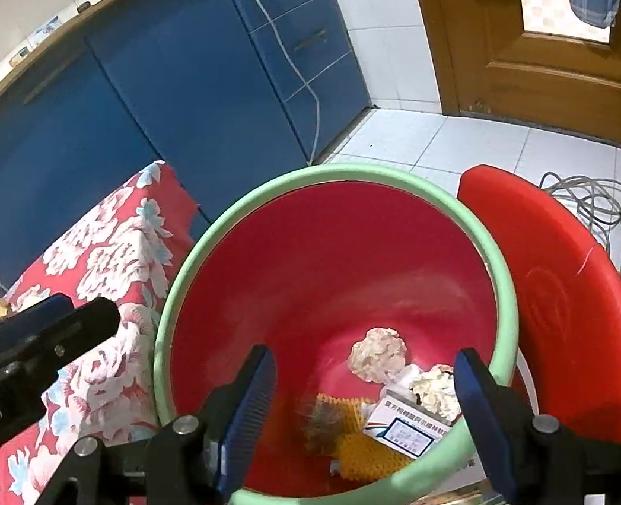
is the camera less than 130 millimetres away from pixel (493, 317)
no
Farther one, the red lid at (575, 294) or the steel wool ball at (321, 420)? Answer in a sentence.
Looking at the red lid at (575, 294) and the steel wool ball at (321, 420), the one further back is the steel wool ball.
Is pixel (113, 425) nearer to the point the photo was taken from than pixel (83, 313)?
no
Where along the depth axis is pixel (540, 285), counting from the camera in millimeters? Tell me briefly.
The scene depth at pixel (540, 285) is 260 millimetres.
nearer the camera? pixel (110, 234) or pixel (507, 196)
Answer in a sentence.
Of pixel (110, 234) and pixel (507, 196), the shallower in depth is pixel (507, 196).
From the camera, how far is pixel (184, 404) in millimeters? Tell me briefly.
The distance between the lens and pixel (184, 404) is 230 millimetres.
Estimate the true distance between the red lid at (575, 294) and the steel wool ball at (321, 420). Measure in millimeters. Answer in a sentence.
Measured in 3D, the distance from the red lid at (575, 294) to the steel wool ball at (321, 420) is 295 millimetres.
